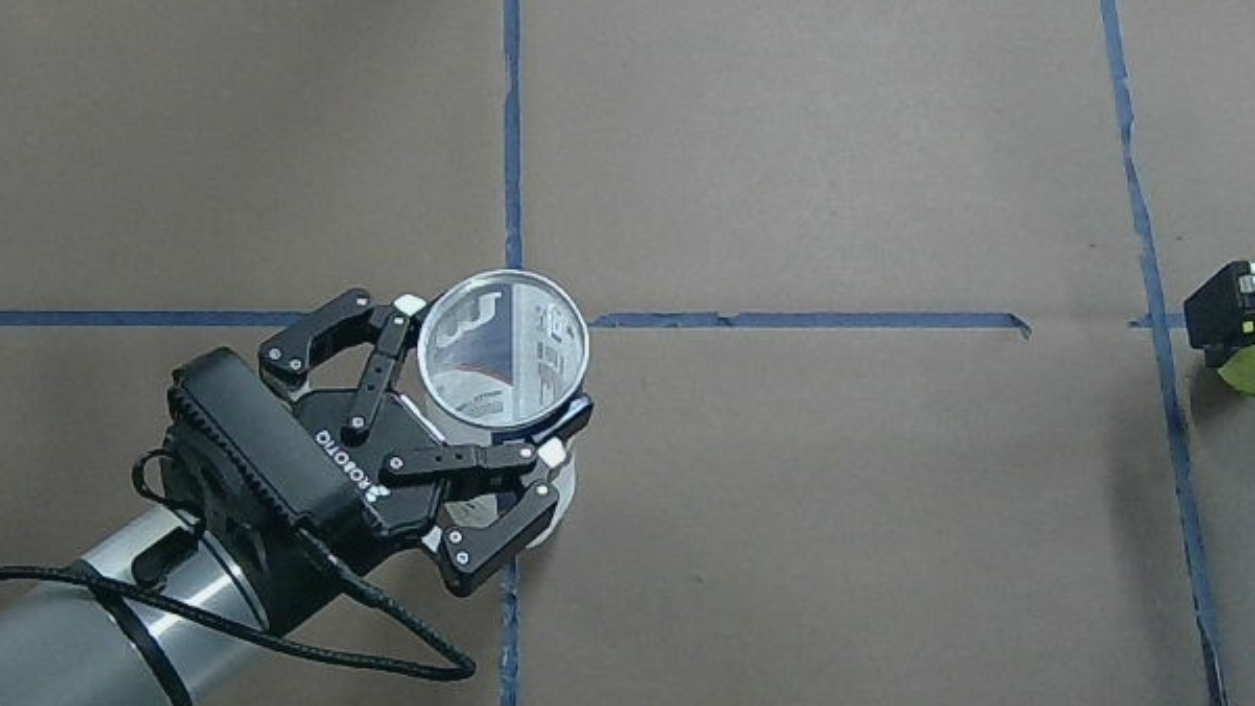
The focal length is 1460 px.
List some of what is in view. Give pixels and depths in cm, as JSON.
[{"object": "white tennis ball can", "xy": [500, 349], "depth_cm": 74.2}]
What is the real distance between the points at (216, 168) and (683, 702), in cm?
45.0
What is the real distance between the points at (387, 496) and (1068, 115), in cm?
57.6
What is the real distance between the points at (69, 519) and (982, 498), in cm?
53.5
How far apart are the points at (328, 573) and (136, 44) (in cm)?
53.2
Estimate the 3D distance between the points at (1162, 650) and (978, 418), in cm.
16.9
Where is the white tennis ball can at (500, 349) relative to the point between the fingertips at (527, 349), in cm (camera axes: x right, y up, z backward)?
-1.5, 0.6, -6.5
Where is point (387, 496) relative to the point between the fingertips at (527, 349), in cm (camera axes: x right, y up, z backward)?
-5.9, -6.8, 5.5
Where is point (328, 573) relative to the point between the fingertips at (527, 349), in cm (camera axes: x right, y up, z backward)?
-8.0, -9.9, 7.9
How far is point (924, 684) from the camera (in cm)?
81.9
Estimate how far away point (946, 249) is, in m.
0.92
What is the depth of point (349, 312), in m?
0.66
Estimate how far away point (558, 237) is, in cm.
92.2
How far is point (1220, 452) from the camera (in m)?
0.87
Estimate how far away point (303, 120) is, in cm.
94.5
